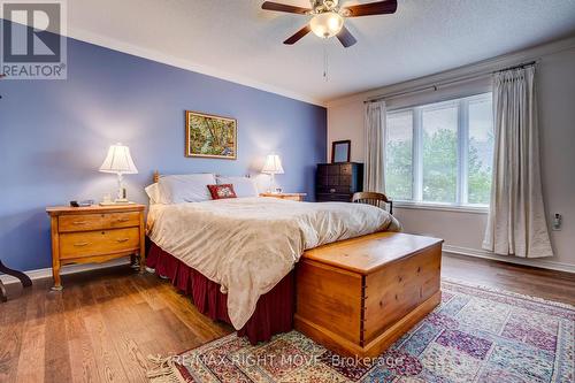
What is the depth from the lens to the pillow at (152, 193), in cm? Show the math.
Opposite edges: (153, 182), (153, 204)
True size across the line of sight ≈ 25.2 cm
Size in the image = 204 − 182 = 22 px
Focal length ≈ 280 px
Depth = focal length × true size ÷ size in the image = 280 × 25.2 ÷ 22 = 320.7 cm
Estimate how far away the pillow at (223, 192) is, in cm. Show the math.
Opposite edges: (209, 192), (234, 190)
True size across the line of sight ≈ 30.8 cm
Size in the image = √((234 − 209)² + (192 − 190)²) = 25 px
Depth = focal length × true size ÷ size in the image = 280 × 30.8 ÷ 25 = 345.0 cm
